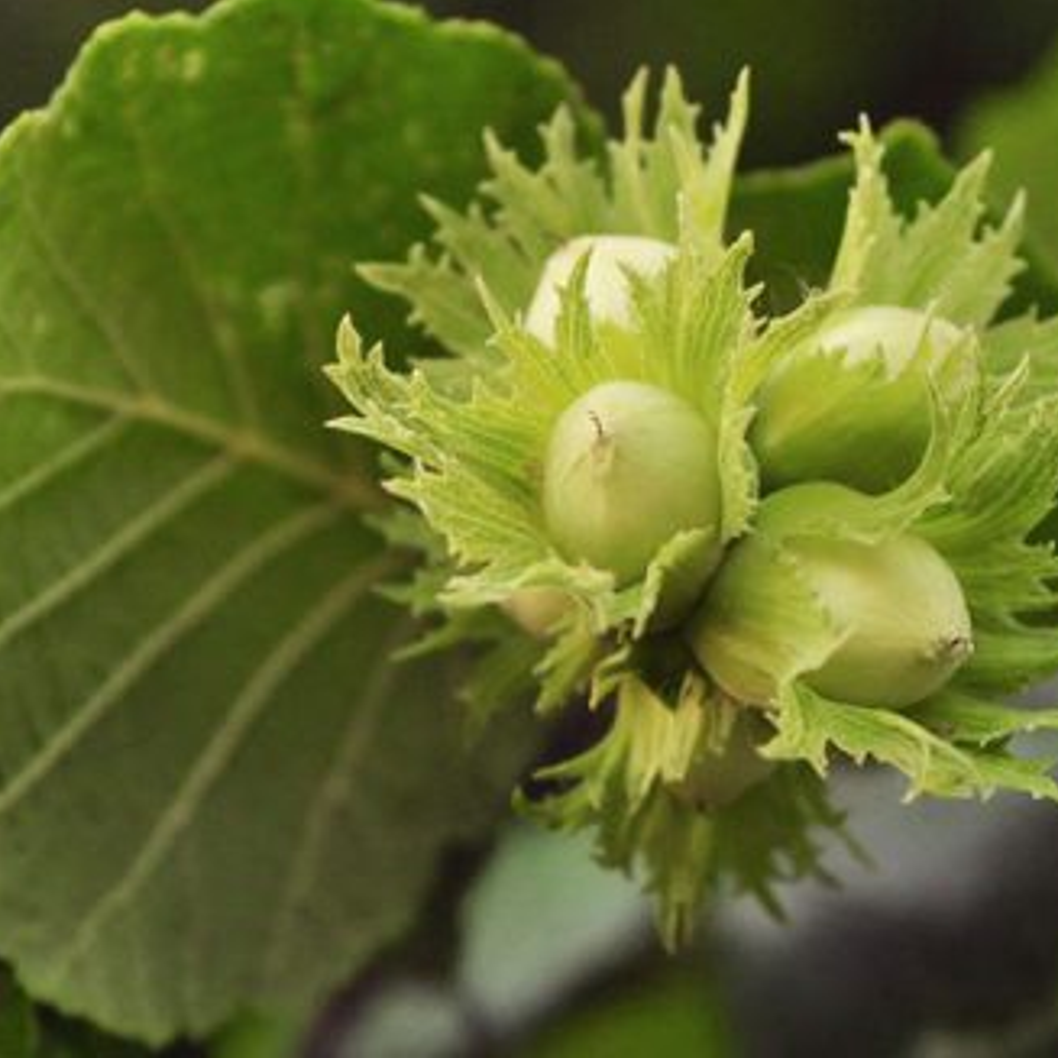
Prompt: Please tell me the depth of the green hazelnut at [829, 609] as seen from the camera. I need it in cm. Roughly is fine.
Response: Depth: 26 centimeters.

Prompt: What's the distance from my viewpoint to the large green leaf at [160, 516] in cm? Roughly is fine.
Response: 31 centimeters from the camera.

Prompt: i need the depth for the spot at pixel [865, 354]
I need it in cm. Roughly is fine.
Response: Depth: 26 centimeters.

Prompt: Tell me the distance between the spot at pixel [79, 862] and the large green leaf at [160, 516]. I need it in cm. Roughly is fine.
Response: Just about 3 centimeters.

